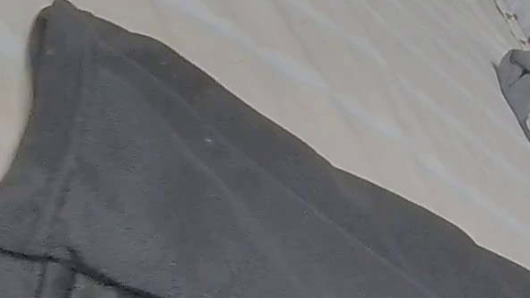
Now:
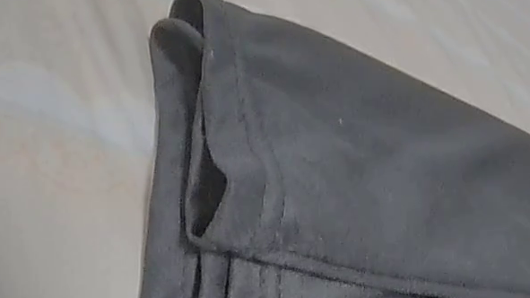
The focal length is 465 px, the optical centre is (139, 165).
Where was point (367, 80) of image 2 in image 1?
[240, 163]
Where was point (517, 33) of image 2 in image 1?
[438, 95]
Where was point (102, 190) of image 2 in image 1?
out of view
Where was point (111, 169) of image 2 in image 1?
out of view
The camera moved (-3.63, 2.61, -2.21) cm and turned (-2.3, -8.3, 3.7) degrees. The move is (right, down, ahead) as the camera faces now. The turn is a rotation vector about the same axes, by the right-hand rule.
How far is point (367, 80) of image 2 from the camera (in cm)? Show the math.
In image 1: (240, 163)
Lens distortion: too large to triangulate
Depth ≈ 18.9 cm
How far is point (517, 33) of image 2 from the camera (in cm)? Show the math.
In image 1: (438, 95)
Lens distortion: too large to triangulate
Depth ≈ 33.7 cm
